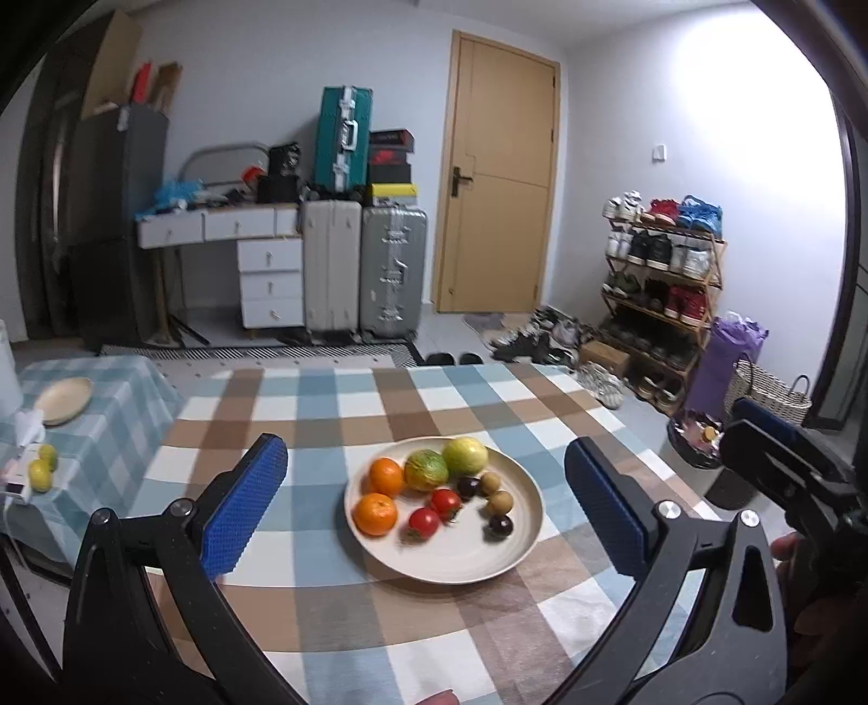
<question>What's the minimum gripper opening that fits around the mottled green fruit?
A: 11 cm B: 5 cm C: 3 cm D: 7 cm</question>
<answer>B</answer>
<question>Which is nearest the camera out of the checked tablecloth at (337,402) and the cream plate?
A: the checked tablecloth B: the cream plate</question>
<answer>B</answer>
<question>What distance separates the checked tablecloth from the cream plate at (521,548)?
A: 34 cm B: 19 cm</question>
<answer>A</answer>
